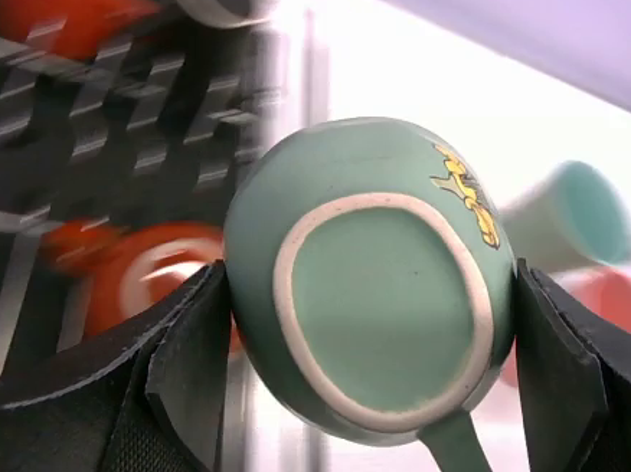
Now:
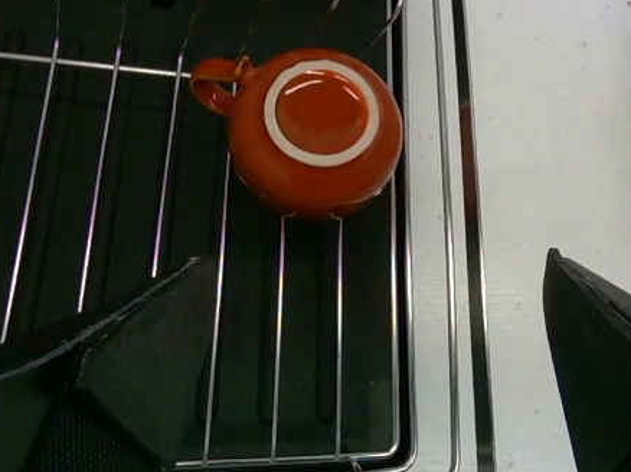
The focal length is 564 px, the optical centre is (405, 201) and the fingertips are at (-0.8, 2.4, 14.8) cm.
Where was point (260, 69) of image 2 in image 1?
[127, 241]
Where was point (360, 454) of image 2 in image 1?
out of view
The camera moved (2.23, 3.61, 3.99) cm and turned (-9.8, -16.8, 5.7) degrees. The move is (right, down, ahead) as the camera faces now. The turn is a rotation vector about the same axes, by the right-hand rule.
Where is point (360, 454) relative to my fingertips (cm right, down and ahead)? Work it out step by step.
In image 1: out of view, so can't triangulate
Estimated depth ≈ 28.7 cm
Right of the camera = (x - centre x) * depth / focal length = (360 - 405) * 28.7 / 564 = -2.3 cm
Down from the camera = (y - centre y) * depth / focal length = (454 - 201) * 28.7 / 564 = 12.9 cm
From the fingertips = (right, down, depth) - fingertips = (-2.3, 12.9, 28.7) - (-0.8, 2.4, 14.8) = (-1.5, 10.5, 13.9) cm
Between the fingers? no
